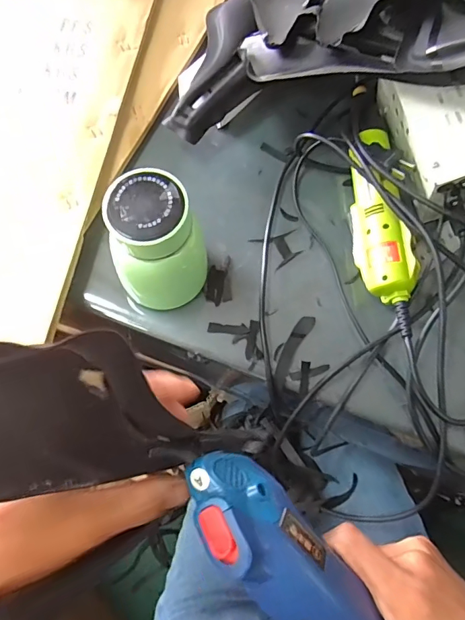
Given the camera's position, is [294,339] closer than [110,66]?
Yes

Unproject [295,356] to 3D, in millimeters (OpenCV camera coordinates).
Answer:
(58, 42, 410)

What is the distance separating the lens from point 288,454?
1.769 ft

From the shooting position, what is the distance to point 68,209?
426 mm

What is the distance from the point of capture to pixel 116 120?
46.5cm

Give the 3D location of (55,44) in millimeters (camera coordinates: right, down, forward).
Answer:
(-196, -293, 490)

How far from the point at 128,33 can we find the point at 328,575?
1.800ft

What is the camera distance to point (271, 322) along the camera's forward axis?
0.421 meters

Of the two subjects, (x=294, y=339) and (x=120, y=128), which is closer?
(x=294, y=339)

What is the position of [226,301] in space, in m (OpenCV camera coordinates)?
(-0.006, -0.008, 0.429)

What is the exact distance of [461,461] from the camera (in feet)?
1.294

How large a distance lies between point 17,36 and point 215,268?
0.349 meters

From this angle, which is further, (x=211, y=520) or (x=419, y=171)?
(x=419, y=171)

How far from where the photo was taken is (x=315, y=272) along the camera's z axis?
438mm

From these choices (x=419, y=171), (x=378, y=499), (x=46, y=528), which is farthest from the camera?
(x=378, y=499)

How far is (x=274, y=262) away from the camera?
43.8cm

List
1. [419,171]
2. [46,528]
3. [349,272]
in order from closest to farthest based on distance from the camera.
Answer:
[46,528], [419,171], [349,272]

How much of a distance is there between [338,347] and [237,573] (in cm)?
25.3

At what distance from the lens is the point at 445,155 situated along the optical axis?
381 millimetres

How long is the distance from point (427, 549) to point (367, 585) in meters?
0.045

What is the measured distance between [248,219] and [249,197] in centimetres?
2.7

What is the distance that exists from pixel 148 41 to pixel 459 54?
338 mm

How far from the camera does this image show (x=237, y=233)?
45.0cm
